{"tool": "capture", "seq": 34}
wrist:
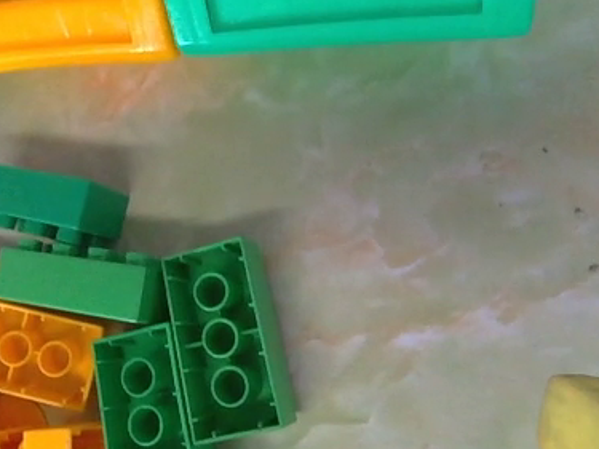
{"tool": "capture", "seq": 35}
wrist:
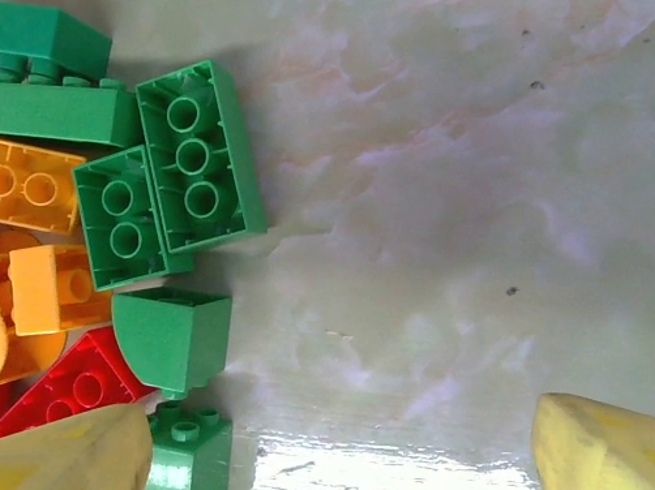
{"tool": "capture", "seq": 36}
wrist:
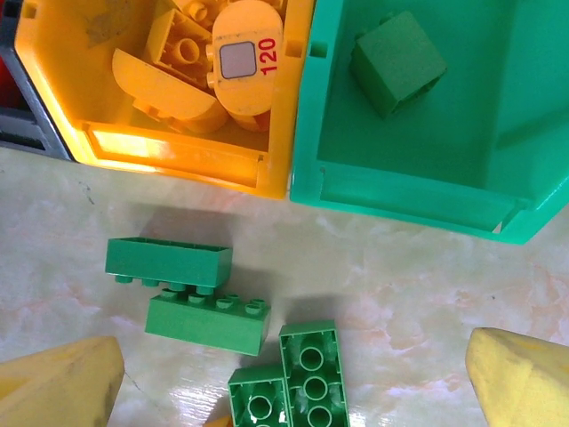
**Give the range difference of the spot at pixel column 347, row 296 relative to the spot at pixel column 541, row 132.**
Roughly 50 millimetres

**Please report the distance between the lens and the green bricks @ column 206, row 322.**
Roughly 184 millimetres

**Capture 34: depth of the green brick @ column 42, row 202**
Roughly 228 millimetres

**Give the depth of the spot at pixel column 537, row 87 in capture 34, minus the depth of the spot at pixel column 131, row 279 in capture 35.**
40 millimetres

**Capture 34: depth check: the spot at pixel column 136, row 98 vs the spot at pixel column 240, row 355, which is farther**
The spot at pixel column 136, row 98

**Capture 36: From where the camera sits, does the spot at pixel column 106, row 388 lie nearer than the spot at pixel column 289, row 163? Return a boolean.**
True

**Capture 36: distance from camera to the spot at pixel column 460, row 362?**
Roughly 201 millimetres

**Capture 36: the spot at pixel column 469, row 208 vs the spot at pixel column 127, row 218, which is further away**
The spot at pixel column 127, row 218

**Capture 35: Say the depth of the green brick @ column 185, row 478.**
Roughly 169 millimetres

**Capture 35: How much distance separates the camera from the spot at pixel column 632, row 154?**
Roughly 166 millimetres

